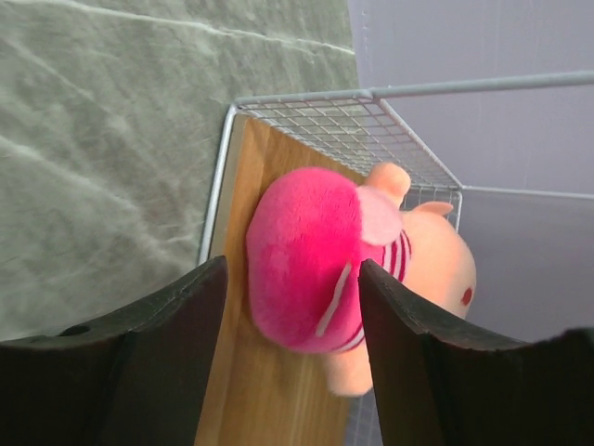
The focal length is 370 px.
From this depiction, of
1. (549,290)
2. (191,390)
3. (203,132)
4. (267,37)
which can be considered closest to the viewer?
(191,390)

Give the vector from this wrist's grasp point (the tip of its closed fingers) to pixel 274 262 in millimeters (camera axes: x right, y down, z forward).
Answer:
(-8, 0, 13)

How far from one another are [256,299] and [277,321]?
16 millimetres

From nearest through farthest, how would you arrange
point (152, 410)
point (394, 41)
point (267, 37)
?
point (152, 410)
point (267, 37)
point (394, 41)

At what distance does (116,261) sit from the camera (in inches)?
5.97

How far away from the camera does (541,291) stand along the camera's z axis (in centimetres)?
32.8

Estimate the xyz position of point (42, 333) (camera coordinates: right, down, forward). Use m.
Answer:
(-0.096, 0.041, 0.132)

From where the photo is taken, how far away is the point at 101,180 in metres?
0.143

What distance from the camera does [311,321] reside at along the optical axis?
0.160 metres

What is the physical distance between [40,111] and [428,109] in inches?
10.29

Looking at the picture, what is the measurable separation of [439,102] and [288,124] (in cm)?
13.5

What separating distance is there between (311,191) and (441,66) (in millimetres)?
179

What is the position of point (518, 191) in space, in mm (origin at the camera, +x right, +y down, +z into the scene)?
(171, -23, 290)

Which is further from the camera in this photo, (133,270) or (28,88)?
(133,270)

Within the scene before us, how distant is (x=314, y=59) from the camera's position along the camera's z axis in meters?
0.249

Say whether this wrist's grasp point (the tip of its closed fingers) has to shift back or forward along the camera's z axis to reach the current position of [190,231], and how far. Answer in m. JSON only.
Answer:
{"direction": "forward", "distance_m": 0.032}

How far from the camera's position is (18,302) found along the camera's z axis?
0.124m

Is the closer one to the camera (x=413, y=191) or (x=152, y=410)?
(x=152, y=410)

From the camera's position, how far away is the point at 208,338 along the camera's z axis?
12.1 centimetres

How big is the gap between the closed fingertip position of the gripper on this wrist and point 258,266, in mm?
26

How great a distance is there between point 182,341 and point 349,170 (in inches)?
8.39

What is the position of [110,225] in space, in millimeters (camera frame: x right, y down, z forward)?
(-79, 2, 148)

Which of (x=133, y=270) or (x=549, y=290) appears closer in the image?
(x=133, y=270)

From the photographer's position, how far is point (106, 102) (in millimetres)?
141

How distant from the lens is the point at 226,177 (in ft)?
0.611

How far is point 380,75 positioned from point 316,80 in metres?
0.074

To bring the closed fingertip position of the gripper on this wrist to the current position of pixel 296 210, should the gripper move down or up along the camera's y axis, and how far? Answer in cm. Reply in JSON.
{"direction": "up", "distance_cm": 2.3}
